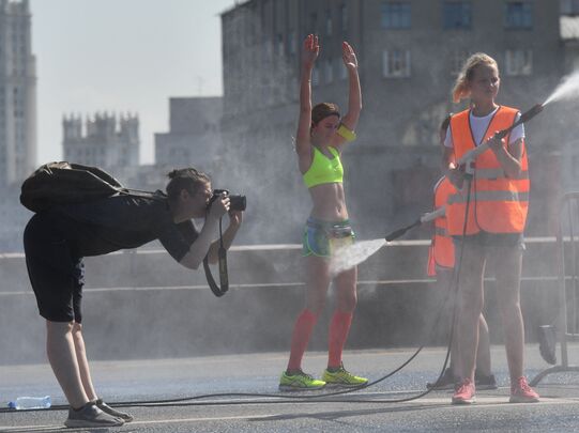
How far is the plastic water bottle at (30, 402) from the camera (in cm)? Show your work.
Opposite edges: (8, 403), (51, 402)
Real span ≈ 21.0 cm
Apparent span = sqrt((51 - 8)^2 + (403 - 402)^2) = 43 px
Focal length ≈ 2750 px
Depth = focal length * real span / apparent span = 2750 * 21.0 / 43 = 1343.0 cm
